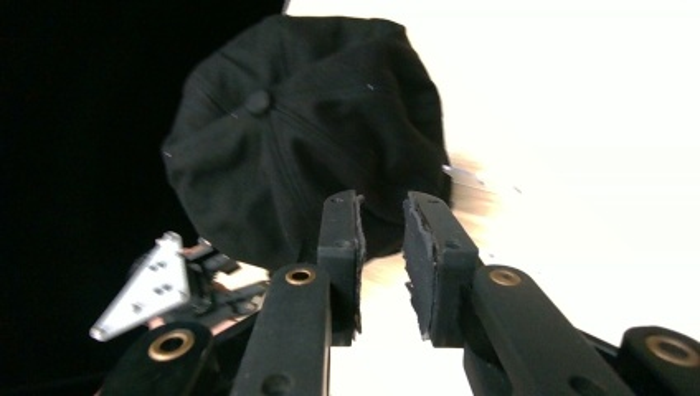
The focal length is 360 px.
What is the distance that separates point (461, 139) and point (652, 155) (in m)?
0.169

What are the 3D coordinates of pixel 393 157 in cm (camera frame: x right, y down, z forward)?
(3.3, -3.0, 27.0)

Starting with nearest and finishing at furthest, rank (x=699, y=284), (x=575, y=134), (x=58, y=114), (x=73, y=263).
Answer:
(x=699, y=284), (x=575, y=134), (x=58, y=114), (x=73, y=263)

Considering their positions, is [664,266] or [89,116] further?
[89,116]

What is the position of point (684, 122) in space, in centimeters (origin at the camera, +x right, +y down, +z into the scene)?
(27.9, -6.2, 29.7)

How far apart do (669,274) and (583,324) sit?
7.5 cm

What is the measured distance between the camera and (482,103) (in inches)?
15.74

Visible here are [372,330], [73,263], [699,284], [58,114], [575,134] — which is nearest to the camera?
[699,284]

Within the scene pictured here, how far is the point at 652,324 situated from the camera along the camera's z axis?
0.282m

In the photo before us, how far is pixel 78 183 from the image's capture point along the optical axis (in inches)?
40.53

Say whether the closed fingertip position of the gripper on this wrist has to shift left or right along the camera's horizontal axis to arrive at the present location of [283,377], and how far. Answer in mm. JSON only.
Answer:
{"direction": "left", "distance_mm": 18}

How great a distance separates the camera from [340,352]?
1.424 ft

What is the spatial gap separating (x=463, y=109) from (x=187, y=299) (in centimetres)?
34.3

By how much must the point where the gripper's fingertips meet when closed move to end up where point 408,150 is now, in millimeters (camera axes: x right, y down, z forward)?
(36, -42, 163)

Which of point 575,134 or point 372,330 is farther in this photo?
point 372,330

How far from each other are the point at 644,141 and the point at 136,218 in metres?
1.313

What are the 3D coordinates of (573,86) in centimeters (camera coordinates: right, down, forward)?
(22.1, -10.9, 35.1)

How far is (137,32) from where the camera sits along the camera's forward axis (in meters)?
0.970

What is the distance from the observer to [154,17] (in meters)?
0.983

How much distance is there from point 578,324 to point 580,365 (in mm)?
321

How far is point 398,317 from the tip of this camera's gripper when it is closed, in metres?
0.320

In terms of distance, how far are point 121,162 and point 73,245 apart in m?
0.296

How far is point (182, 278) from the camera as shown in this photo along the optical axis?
0.301 meters

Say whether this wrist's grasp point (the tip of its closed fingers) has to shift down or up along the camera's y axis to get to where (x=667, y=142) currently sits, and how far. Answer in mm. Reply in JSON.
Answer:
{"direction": "up", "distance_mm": 53}

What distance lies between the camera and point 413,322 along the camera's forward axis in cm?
39.1

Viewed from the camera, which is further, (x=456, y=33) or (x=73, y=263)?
(x=73, y=263)

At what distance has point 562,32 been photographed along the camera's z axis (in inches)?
14.48
